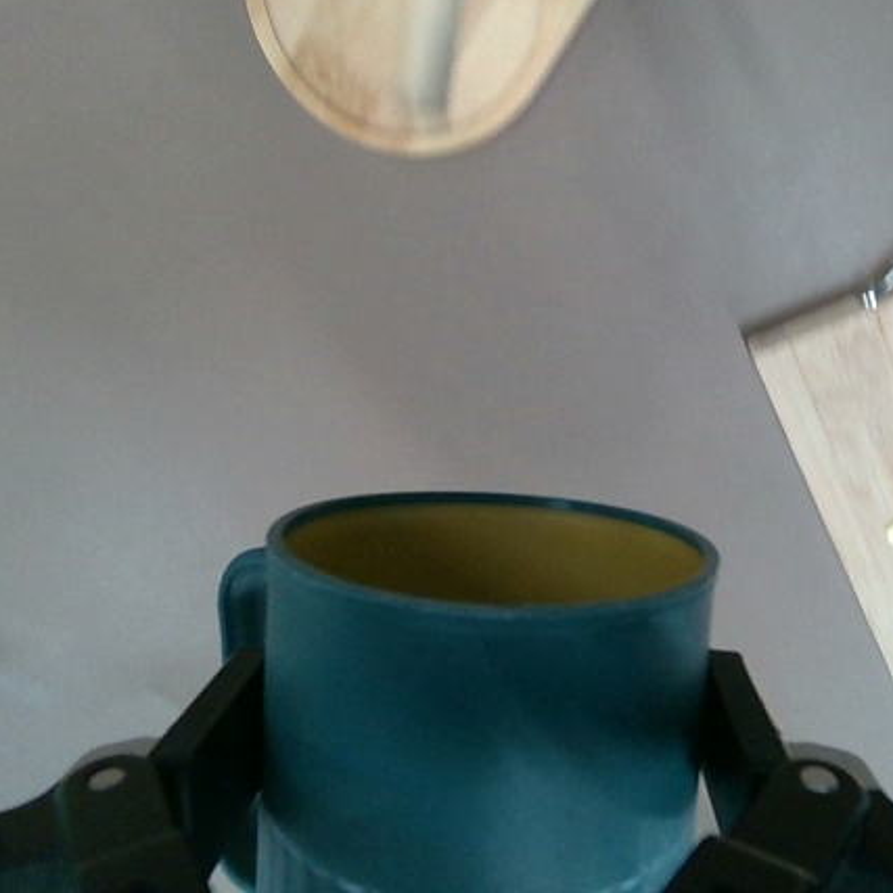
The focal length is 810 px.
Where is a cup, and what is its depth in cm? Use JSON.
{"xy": [486, 661], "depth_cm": 10.5}
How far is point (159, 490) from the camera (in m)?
0.52
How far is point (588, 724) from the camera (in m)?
0.11
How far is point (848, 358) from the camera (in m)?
0.43
